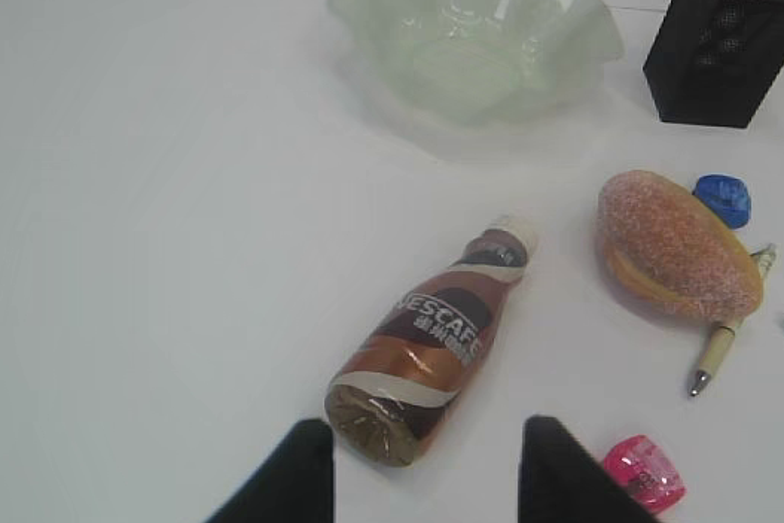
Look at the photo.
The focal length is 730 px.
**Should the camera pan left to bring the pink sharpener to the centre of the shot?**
No.

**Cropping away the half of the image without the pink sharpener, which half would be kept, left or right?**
Right.

